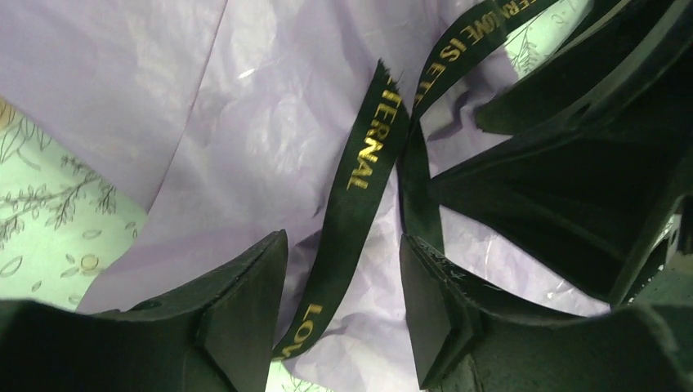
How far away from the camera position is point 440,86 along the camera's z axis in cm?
17.7

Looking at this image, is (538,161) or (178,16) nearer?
(538,161)

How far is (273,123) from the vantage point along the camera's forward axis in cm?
16.5

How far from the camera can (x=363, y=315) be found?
17.6cm

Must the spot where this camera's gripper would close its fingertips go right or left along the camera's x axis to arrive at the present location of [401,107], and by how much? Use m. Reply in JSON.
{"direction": "right", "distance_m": 0.028}

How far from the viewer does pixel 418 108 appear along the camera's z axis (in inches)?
6.85

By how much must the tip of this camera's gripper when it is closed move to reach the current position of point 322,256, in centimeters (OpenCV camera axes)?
(-1.0, 0.7, 1.0)

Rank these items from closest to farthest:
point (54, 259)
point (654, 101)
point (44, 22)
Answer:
1. point (654, 101)
2. point (44, 22)
3. point (54, 259)

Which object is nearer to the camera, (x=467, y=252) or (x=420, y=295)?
(x=420, y=295)

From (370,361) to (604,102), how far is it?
5.80 inches

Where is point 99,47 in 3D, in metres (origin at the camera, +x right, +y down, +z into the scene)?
(-0.103, -0.063, 0.143)

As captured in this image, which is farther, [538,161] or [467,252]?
[467,252]

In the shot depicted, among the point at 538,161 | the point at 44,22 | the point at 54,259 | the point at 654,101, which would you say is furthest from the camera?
the point at 54,259

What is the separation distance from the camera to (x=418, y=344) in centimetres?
11.5

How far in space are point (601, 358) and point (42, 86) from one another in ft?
0.641

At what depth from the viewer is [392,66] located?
6.74 inches

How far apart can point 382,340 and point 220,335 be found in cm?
12.0

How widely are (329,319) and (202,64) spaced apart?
0.129m

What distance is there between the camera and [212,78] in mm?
156

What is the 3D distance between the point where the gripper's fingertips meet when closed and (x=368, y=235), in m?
0.026

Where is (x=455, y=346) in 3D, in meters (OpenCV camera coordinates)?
(0.023, 0.031, 0.074)

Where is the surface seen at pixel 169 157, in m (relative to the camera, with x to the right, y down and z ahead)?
(-0.080, -0.019, 0.157)

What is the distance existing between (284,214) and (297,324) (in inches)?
1.99

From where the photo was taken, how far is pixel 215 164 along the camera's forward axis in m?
0.162

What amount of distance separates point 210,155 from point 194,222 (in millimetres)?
32

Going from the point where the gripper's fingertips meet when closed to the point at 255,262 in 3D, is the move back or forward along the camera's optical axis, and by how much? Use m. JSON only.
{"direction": "back", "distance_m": 0.044}

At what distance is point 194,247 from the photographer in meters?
0.157
